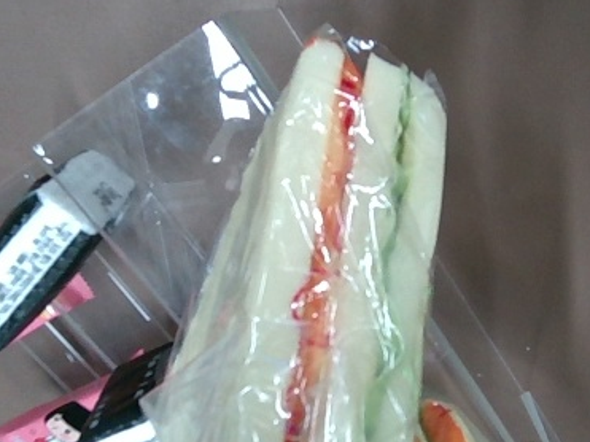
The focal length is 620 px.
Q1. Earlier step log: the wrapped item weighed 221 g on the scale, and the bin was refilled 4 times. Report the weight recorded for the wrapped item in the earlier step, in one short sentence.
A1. The wrapped item weighed 221 g.

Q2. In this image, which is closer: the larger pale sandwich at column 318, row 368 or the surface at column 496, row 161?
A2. the larger pale sandwich at column 318, row 368

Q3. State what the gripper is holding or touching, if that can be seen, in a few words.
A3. No gripper or contact visible

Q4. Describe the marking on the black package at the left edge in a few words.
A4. White label with dark printing

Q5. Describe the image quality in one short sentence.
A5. The image is somewhat soft and grainy, with bright glare on the clear plastic.

